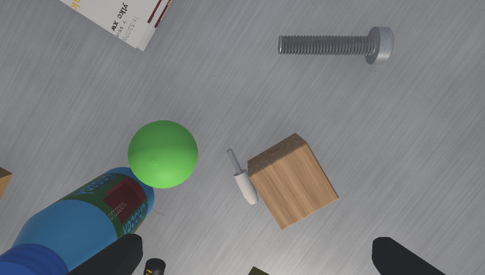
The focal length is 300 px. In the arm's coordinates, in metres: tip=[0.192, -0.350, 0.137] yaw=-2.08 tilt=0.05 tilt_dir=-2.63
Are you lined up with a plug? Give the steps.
Plug: pixel (243, 180)
Spot straight below the gripper: (249, 169)
Offset right in the image ≈ -0.004 m
Offset up in the image ≈ -0.006 m
Image right, in the arm's axes = (cos(yaw), sin(yaw)) = (cos(-2.08), sin(-2.08)) = (-0.487, -0.873)
Image up, in the arm's axes = (-sin(yaw), cos(yaw)) = (0.873, -0.487)
Move = offset right * image right + offset up * image up = -0.004 * (-0.487, -0.873) + (-0.006) * (0.873, -0.487) = (-0.003, 0.006) m
New position = tip + move = (0.192, -0.350) + (-0.003, 0.006) = (0.189, -0.344) m
Length of the move = sqrt((-0.003)^2 + 0.006^2) = 0.007 m
Lined up (within 0.02 m)? 0.007 < 0.02, so yes
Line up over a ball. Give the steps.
Ball: pixel (162, 154)
Spot straight below the gripper: (249, 169)
Offset right in the image ≈ -0.049 m
Offset up in the image ≈ 0.021 m
Image right, in the arm's axes = (cos(yaw), sin(yaw)) = (cos(-2.08), sin(-2.08)) = (-0.487, -0.873)
Image up, in the arm's axes = (-sin(yaw), cos(yaw)) = (0.873, -0.487)
Move = offset right * image right + offset up * image up = -0.049 * (-0.487, -0.873) + 0.021 * (0.873, -0.487) = (0.042, 0.033) m
New position = tip + move = (0.192, -0.350) + (0.042, 0.033) = (0.234, -0.317) m
Length of the move = sqrt(0.042^2 + 0.033^2) = 0.053 m
Lined up before the move (within 0.02 m)? 0.053 >= 0.02, so no
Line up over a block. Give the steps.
Block: pixel (290, 180)
Spot straight below the gripper: (249, 169)
Offset right in the image ≈ 0.023 m
Offset up in the image ≈ 0.004 m
Image right, in the arm's axes = (cos(yaw), sin(yaw)) = (cos(-2.08), sin(-2.08)) = (-0.487, -0.873)
Image up, in the arm's axes = (-sin(yaw), cos(yaw)) = (0.873, -0.487)
Move = offset right * image right + offset up * image up = 0.023 * (-0.487, -0.873) + 0.004 * (0.873, -0.487) = (-0.008, -0.022) m
New position = tip + move = (0.192, -0.350) + (-0.008, -0.022) = (0.184, -0.372) m
Length of the move = sqrt((-0.008)^2 + (-0.022)^2) = 0.023 m
Lined up before the move (within 0.02 m)? 0.023 >= 0.02, so no
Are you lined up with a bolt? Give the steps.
Bolt: pixel (363, 45)
Spot straight below the gripper: (249, 169)
Offset right in the image ≈ 0.070 m
Offset up in the image ≈ 0.082 m
Image right, in the arm's axes = (cos(yaw), sin(yaw)) = (cos(-2.08), sin(-2.08)) = (-0.487, -0.873)
Image up, in the arm's axes = (-sin(yaw), cos(yaw)) = (0.873, -0.487)
Move = offset right * image right + offset up * image up = 0.070 * (-0.487, -0.873) + 0.082 * (0.873, -0.487) = (0.037, -0.101) m
New position = tip + move = (0.192, -0.350) + (0.037, -0.101) = (0.229, -0.451) m
Length of the move = sqrt(0.037^2 + (-0.101)^2) = 0.108 m
Lined up (within 0.02 m)? 0.108 >= 0.02, so no
